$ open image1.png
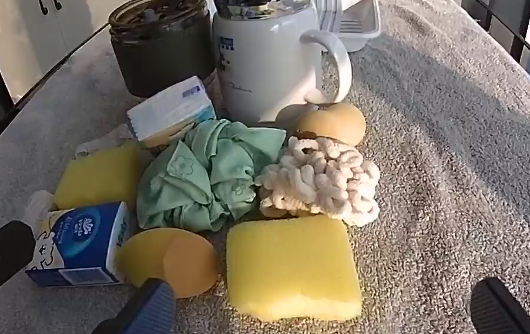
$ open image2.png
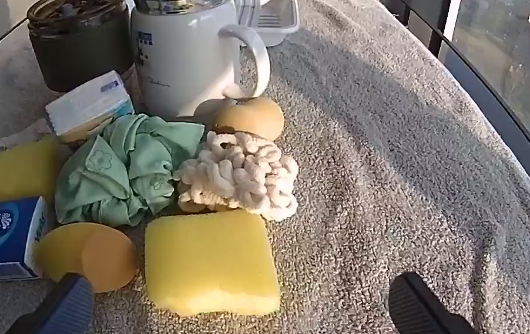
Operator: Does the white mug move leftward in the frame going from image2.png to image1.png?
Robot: no
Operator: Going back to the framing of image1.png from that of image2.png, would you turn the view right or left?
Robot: left
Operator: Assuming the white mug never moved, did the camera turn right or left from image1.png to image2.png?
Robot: right
